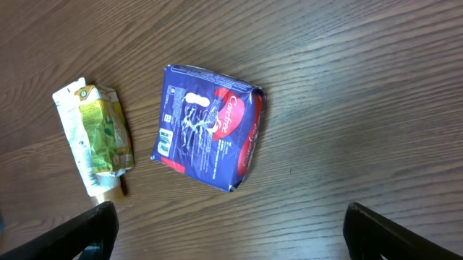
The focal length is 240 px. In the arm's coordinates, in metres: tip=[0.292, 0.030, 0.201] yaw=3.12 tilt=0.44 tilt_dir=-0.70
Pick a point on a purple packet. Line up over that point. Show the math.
Purple packet: pixel (213, 105)
Going straight down, the gripper lands at: (289, 132)
Error right in the image ≈ -0.077 m
Error up in the image ≈ 0.034 m
Image right, in the arm's axes = (cos(yaw), sin(yaw)) = (cos(3.12), sin(3.12)) = (-1.000, 0.022)
Image up, in the arm's axes = (-sin(yaw), cos(yaw)) = (-0.022, -1.000)
Move = error right × image right + error up × image up = -0.077 × (-1.000, 0.022) + 0.034 × (-0.022, -1.000) = (0.076, -0.036) m
Goal = tip + move = (0.292, 0.030) + (0.076, -0.036) = (0.368, -0.006) m
Distance to move = √(0.076² + (-0.036)²) = 0.084 m
Lined up already (within 0.02 m)? 0.084 ≥ 0.02, so no
